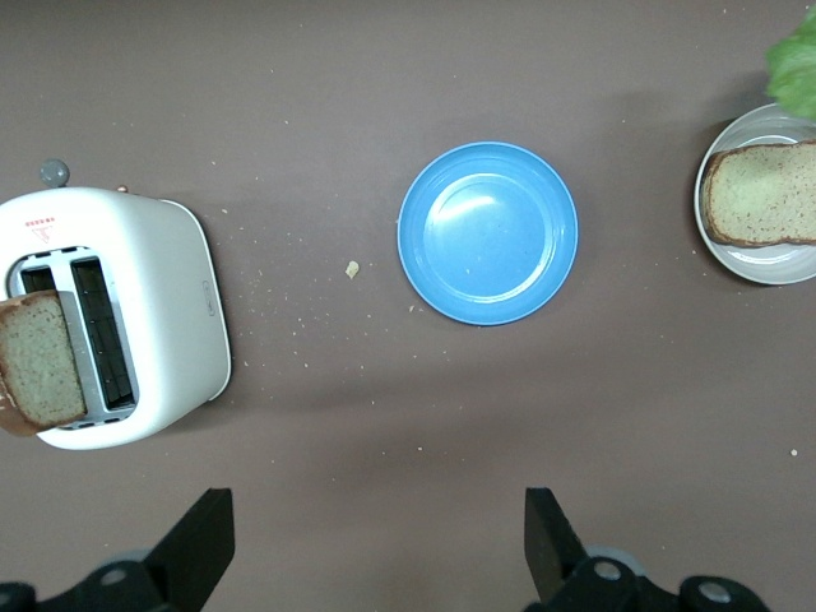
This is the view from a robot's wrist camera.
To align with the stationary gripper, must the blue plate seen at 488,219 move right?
no
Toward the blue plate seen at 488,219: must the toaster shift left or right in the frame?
right
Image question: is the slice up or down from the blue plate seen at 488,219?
down
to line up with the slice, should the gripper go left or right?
left
